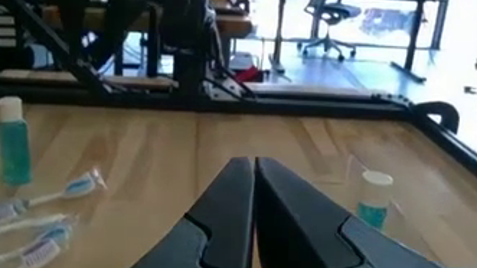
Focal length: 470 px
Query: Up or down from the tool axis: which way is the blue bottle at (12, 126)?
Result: down
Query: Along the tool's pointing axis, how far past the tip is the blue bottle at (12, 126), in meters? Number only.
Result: 0.340
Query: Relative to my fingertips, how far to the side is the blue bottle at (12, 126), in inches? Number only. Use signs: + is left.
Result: +8.7
